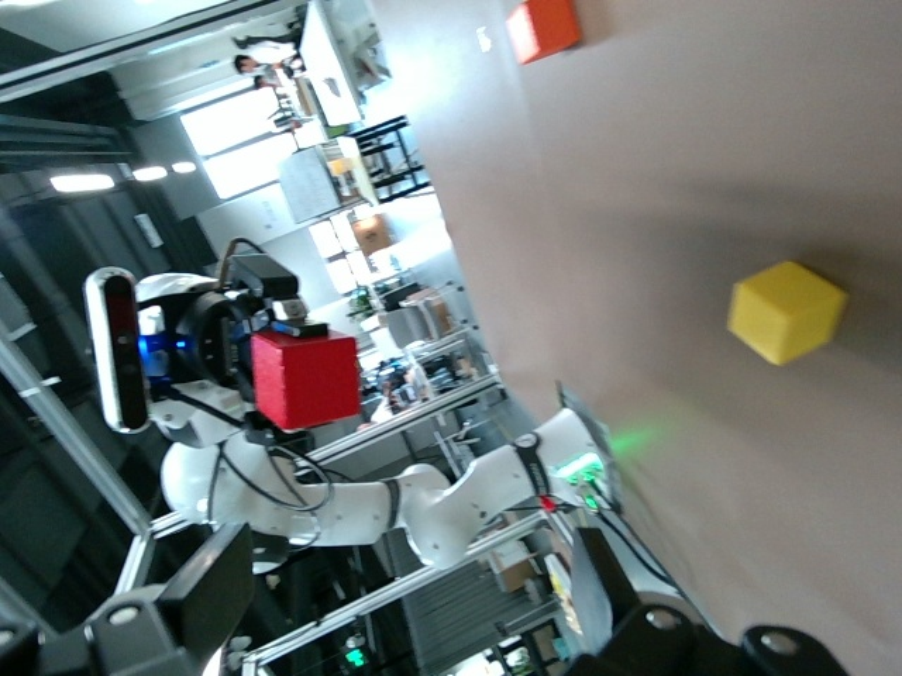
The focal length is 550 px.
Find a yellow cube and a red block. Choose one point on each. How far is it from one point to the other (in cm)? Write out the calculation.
Yellow cube: pixel (784, 309), depth ~ 38.1 cm
Red block: pixel (543, 27), depth ~ 55.0 cm
Offset across the image ~ 32.9 cm
Depth offset = 55.0 - 38.1 = 16.9 cm
Distance = sqrt(offset across the image**2 + depth offset**2) = sqrt(32.9**2 + 16.9**2) = 37.0 cm
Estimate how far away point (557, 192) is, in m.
0.77
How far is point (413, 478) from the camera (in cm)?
104.5
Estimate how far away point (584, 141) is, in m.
0.64
